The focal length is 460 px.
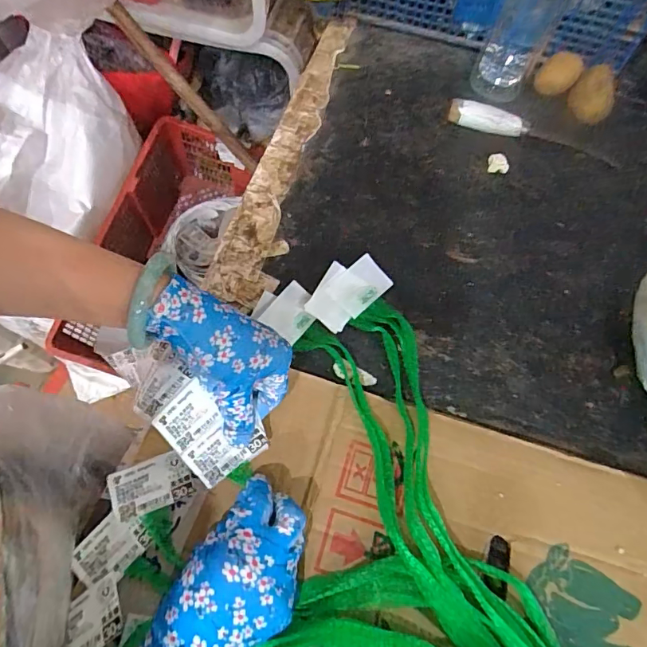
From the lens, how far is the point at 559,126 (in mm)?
523

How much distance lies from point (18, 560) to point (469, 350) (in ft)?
1.253

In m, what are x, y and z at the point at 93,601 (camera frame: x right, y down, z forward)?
(-0.161, 0.195, 0.319)

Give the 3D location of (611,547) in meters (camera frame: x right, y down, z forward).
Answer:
(0.231, 0.180, 0.366)

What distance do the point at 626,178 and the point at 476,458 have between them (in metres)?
0.364

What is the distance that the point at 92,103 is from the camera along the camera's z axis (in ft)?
2.352

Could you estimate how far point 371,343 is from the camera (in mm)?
426

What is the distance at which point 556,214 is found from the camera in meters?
0.488

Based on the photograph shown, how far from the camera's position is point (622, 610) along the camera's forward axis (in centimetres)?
34.9

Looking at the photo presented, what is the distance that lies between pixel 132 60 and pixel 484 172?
0.625 meters

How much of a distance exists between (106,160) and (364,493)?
68.0cm

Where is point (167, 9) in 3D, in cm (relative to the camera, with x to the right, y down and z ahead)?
(-20.9, -42.1, 61.3)

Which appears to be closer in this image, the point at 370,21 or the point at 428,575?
the point at 428,575

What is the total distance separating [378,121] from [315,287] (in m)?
0.223

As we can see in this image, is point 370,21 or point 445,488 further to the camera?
point 370,21

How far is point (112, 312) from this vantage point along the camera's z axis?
1.022 feet

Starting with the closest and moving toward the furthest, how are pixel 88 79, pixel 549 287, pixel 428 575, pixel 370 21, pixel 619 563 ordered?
1. pixel 428 575
2. pixel 619 563
3. pixel 549 287
4. pixel 370 21
5. pixel 88 79

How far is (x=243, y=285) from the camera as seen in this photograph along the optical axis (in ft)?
1.465

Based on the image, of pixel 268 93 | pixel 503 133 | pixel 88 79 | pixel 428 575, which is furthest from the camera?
pixel 268 93

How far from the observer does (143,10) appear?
61.6 centimetres

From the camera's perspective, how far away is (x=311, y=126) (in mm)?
519

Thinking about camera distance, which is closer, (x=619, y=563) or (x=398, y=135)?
(x=619, y=563)

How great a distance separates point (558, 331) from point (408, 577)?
10.58 inches
